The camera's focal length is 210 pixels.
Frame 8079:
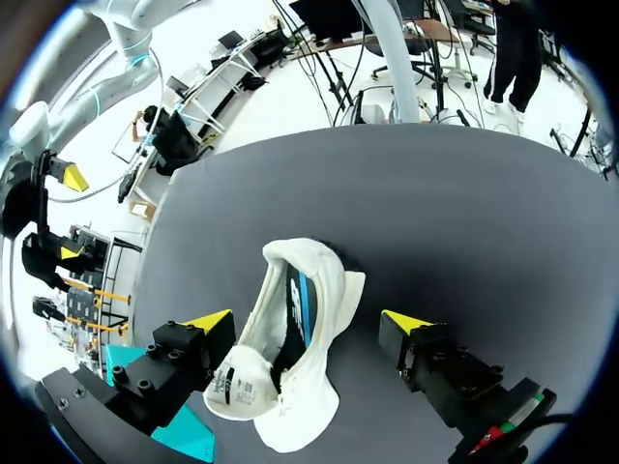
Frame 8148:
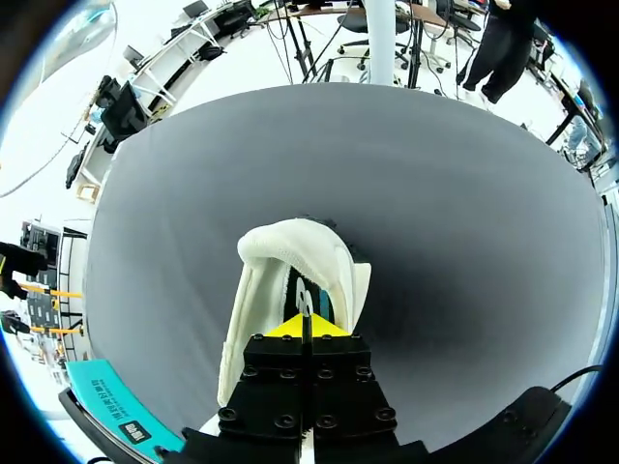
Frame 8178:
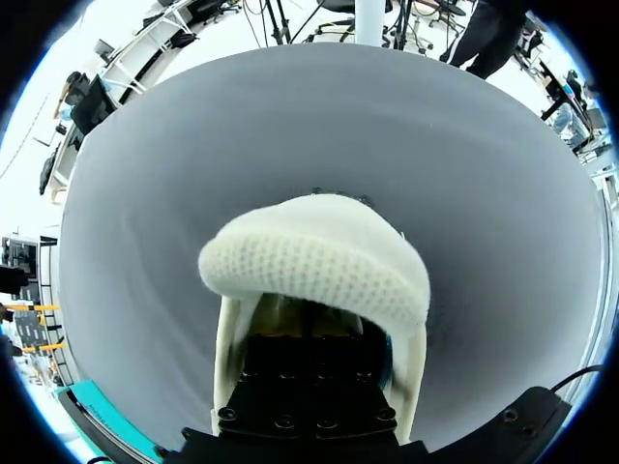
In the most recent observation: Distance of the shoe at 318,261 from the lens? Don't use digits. five centimetres
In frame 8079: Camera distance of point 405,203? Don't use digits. twenty-five centimetres
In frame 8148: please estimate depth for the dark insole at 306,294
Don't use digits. thirteen centimetres
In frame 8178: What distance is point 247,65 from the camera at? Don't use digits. eighteen centimetres
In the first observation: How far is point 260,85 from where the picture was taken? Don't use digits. two hundred sixty-five centimetres
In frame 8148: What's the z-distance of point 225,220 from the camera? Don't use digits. twenty-four centimetres
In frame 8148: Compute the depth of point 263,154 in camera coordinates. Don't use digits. twenty-four centimetres
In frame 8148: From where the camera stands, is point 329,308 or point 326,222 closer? point 329,308
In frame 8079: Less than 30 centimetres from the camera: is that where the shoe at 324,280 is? yep
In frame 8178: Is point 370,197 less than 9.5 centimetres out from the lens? nope
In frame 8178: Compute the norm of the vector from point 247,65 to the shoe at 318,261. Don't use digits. twenty-seven centimetres
